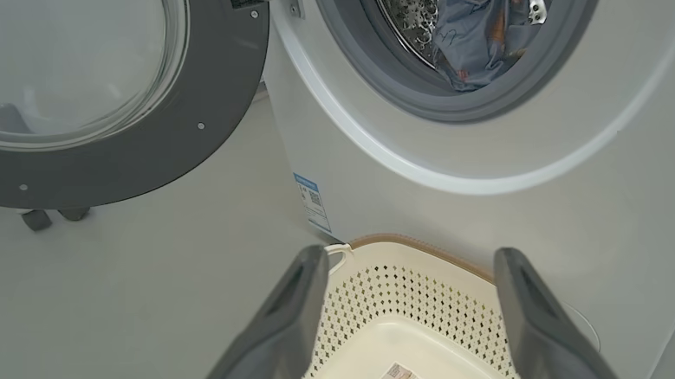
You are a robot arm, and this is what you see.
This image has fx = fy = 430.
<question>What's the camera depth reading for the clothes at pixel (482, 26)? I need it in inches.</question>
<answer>17.1</answer>
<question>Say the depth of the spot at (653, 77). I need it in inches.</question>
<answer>10.5</answer>
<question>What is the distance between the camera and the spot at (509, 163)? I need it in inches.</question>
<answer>16.0</answer>
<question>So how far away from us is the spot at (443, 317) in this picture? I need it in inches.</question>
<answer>21.6</answer>
